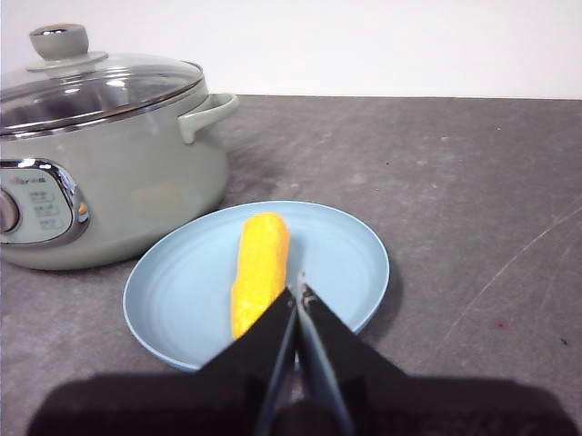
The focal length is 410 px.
- Camera-to-plate at (346, 250) range?
- 357 millimetres.
- What's the distance between the corn at (259, 271) and the spot at pixel (116, 209)?
- 133 millimetres.
- Range to the corn at (259, 271)?
- 298 millimetres.
- Measure the straight-line distance from the plate at (346, 250) to the steamer at (119, 173).
- 196 millimetres.
- How far is the steamer at (119, 173) from me, looking through this camera?
- 326 millimetres.
- From where this photo was taken, how far away is the spot at pixel (527, 271)?
- 320 millimetres.
- I'd like to know the distance between the spot at pixel (243, 90) and the spot at pixel (340, 21).
- 250 millimetres.
